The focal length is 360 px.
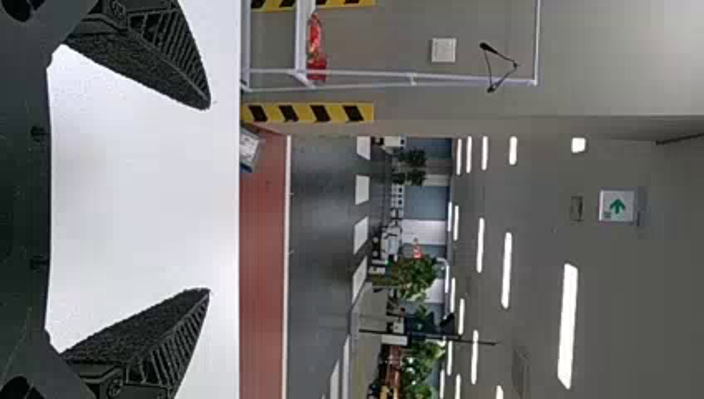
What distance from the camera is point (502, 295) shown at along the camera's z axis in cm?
603.7

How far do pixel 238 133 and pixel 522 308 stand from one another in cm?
561.2

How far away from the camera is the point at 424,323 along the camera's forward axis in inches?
252.92

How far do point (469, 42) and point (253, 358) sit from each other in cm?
246.7

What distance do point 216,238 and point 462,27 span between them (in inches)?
74.22

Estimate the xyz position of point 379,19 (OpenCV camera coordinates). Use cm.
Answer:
(14.8, -97.0, 194.4)

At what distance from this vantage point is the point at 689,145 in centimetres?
216.4

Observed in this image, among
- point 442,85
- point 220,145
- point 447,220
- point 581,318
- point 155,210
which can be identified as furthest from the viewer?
point 447,220

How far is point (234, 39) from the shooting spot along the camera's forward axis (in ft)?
1.37

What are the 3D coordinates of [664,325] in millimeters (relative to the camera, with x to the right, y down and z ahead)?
(2026, 823, 2307)

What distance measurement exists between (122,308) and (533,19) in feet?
7.03

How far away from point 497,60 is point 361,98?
2.390ft

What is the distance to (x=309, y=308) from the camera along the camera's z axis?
386.4 centimetres

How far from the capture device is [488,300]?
7103 mm

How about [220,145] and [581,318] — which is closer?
[220,145]

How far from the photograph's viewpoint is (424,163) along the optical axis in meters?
11.78

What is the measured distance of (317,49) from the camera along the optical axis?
70.94 inches

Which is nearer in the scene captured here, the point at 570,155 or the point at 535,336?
the point at 570,155

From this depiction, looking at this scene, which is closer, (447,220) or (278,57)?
(278,57)

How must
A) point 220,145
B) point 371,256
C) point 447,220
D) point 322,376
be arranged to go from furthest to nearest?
point 447,220
point 371,256
point 322,376
point 220,145

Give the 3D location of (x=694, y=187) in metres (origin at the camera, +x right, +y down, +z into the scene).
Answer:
(2.033, -0.065, 2.114)

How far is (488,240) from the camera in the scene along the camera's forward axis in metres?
7.38

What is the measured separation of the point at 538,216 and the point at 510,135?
2.64 m
